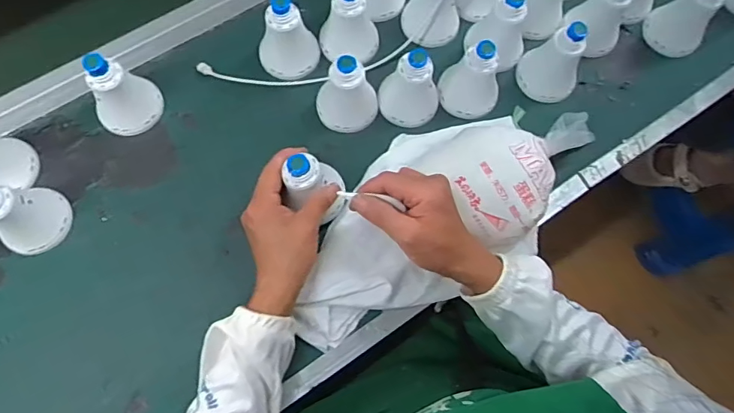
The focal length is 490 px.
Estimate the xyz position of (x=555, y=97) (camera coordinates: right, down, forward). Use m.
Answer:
(0.209, -0.121, 0.544)

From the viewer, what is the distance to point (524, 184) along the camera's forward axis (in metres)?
0.437

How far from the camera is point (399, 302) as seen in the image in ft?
1.498

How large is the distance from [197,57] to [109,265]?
0.778ft

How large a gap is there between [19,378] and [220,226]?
0.221m

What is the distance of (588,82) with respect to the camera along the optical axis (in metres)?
0.580

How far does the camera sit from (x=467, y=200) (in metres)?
0.444

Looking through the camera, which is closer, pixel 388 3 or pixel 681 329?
pixel 388 3

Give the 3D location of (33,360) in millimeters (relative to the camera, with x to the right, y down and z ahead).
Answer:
(-306, 142, 450)

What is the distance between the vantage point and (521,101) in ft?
1.777

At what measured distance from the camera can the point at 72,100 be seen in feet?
1.731

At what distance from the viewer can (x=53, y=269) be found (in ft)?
1.544

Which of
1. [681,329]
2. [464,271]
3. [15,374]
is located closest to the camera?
[464,271]

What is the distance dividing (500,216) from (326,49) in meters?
0.267

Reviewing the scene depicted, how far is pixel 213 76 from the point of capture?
53.1 cm

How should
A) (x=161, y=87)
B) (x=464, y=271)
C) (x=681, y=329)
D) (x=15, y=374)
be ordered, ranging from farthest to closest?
(x=681, y=329)
(x=161, y=87)
(x=15, y=374)
(x=464, y=271)

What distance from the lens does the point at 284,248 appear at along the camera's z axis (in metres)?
0.410

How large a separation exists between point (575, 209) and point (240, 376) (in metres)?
1.208

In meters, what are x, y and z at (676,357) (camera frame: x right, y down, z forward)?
(0.841, 0.411, 1.332)

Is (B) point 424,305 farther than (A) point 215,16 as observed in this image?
No

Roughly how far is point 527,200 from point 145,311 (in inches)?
14.78

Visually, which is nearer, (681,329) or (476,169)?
(476,169)

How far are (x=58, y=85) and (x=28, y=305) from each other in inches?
9.52
